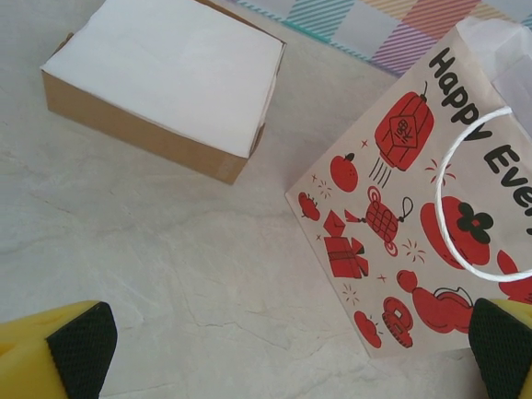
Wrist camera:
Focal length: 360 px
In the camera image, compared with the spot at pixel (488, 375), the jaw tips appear higher.
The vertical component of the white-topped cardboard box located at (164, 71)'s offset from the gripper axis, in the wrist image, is 1 cm up.
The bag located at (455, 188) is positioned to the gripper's right.
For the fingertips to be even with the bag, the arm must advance 15 cm.
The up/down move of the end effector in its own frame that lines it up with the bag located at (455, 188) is 4 cm down.
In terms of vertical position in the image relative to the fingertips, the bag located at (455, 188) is further up.
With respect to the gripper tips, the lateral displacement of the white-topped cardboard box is 13 cm to the left.
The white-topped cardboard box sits 38 cm from the camera.
